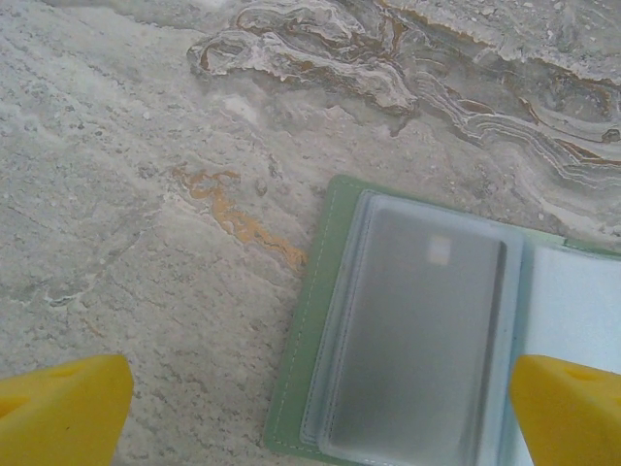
- tcp to the sage-green cover at (308, 325) along the approach axis, how far
a: 7.6 cm b: 4.8 cm c: 3.1 cm
- b
- How far do I need to slide sideways to line up with the sage-green cover at (308, 325), in cm?
- 0.5 cm left
